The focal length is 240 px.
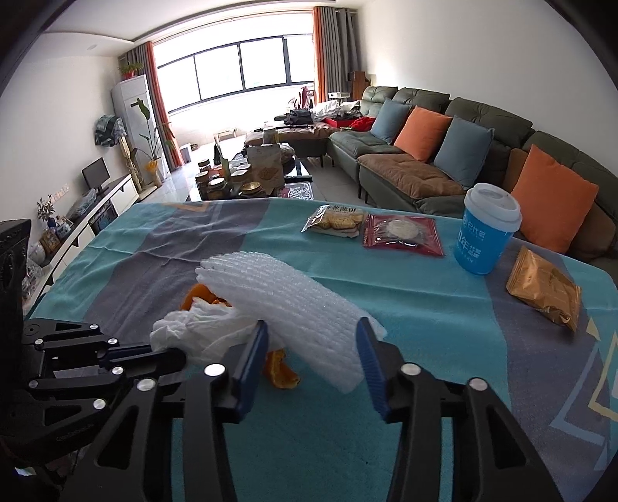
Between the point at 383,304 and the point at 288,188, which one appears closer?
the point at 383,304

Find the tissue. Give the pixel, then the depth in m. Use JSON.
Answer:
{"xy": [201, 332], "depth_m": 0.116}

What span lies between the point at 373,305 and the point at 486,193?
0.143 meters

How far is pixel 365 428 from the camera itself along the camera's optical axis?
11.1cm

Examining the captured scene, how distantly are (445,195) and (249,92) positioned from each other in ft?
14.719

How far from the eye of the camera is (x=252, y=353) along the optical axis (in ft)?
0.285

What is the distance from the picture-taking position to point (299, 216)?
0.274 metres

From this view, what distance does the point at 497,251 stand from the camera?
0.545 ft

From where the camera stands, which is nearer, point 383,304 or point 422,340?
point 422,340

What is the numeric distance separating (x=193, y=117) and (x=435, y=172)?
4629 millimetres

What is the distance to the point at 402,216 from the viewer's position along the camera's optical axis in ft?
0.842

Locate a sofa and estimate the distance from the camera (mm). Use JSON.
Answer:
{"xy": [412, 175], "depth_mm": 1112}

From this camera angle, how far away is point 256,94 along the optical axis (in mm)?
3665

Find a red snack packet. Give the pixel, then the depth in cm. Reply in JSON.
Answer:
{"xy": [402, 232], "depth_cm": 23.3}

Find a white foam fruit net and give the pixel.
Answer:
[294, 305]

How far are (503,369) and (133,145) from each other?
364.2 centimetres

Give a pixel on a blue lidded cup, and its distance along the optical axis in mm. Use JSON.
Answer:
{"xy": [487, 228], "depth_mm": 157}

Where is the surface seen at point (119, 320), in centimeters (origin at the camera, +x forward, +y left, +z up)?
(17.4, 19.1, -5.2)

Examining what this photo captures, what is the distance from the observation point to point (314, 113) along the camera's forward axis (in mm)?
2405

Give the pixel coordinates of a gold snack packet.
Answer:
(545,286)

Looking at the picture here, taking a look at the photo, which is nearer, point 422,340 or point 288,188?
point 422,340

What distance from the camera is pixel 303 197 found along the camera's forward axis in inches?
37.29

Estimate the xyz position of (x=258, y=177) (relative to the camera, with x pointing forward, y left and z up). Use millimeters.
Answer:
(986, 238, 403)
